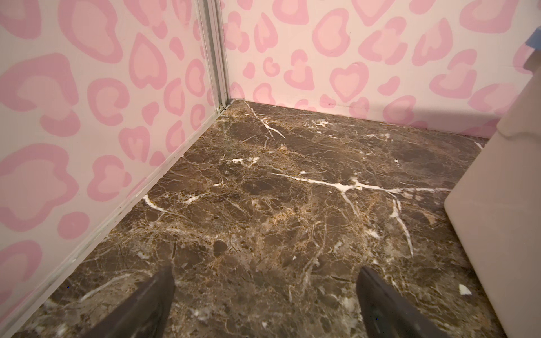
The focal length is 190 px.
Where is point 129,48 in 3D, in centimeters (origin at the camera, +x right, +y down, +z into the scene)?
(-19.2, -16.1, 27.1)

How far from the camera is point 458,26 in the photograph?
30.1 cm

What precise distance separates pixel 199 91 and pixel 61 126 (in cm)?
26.0

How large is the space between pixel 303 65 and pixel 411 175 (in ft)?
0.932

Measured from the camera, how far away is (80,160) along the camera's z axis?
24.2 cm

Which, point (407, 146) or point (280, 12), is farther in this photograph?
point (280, 12)

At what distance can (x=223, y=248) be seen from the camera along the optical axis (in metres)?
0.207

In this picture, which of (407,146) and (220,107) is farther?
(220,107)

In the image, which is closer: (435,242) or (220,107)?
(435,242)

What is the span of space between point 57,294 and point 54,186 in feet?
0.376

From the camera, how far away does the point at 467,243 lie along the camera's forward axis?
192 millimetres

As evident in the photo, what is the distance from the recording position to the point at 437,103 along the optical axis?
36.9 centimetres

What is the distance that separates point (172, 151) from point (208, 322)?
30.9 cm

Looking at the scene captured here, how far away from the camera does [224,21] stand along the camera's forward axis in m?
0.403

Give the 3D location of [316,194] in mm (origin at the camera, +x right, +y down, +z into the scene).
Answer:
(71, 33, 257)

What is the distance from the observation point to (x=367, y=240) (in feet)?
0.693

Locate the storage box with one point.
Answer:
(498, 205)

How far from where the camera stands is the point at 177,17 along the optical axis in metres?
0.336
